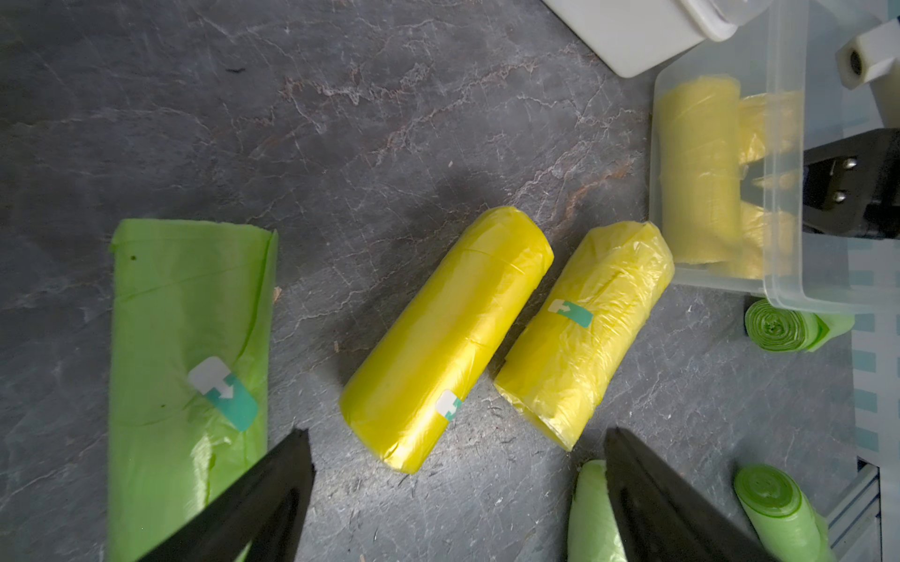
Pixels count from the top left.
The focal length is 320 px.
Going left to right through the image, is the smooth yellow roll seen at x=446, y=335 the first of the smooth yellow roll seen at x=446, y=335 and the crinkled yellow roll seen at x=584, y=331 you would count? yes
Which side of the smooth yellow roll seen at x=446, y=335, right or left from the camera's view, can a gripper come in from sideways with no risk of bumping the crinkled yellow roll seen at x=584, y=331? left
